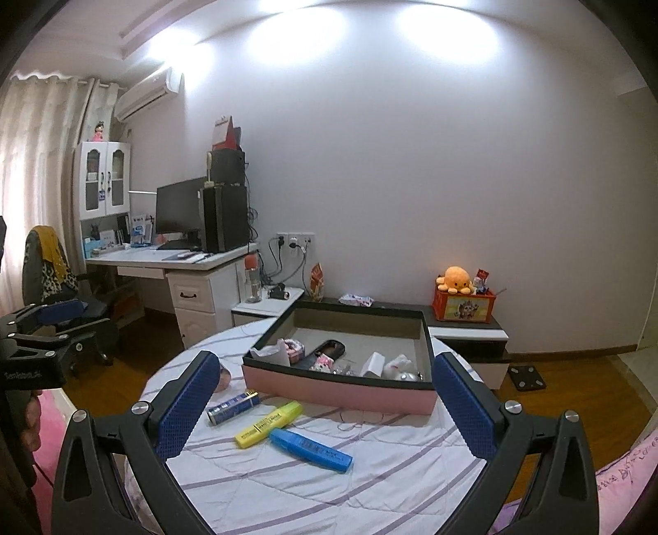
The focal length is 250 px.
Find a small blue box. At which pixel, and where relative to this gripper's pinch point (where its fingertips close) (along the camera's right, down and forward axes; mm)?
[232,407], offset (-123, 131, 165)

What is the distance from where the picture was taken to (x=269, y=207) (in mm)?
1479

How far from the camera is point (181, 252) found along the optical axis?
4.388 ft

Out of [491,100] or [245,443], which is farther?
[491,100]

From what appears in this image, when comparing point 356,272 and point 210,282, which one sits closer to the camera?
point 210,282

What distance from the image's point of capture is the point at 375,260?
1.422m

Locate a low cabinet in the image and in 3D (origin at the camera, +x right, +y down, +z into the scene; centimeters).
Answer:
[464,333], at (67.6, 24.9, 106.9)

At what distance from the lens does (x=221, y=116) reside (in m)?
1.368

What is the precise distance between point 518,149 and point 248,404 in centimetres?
172.4

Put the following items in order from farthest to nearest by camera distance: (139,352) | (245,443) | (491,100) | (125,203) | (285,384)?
(125,203), (139,352), (491,100), (285,384), (245,443)

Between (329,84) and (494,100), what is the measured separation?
101.8 centimetres

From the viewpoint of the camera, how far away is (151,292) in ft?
6.604

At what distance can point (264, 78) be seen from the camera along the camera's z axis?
1.230 metres

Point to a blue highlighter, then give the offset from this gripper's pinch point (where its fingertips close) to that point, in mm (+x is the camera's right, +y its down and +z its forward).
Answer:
(310, 444), offset (-16, 148, 117)

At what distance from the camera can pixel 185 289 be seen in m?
1.140

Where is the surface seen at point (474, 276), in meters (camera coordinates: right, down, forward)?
(0.882, -0.032, 1.302)

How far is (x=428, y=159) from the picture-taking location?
3.901 ft

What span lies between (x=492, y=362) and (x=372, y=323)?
95.2cm

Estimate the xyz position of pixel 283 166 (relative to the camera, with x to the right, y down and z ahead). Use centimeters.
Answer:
(-24.3, -69.0, 138.6)

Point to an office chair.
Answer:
[53, 288]

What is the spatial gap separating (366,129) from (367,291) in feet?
3.088

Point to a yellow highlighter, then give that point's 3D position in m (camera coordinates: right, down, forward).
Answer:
[268,424], at (-0.069, 0.177, 0.275)
